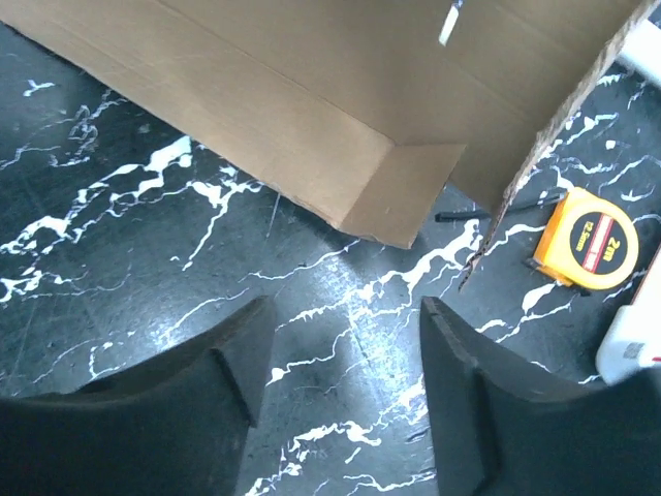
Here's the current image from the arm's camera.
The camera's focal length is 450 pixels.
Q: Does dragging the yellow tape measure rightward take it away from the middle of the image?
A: yes
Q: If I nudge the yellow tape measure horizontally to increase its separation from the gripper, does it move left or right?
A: right
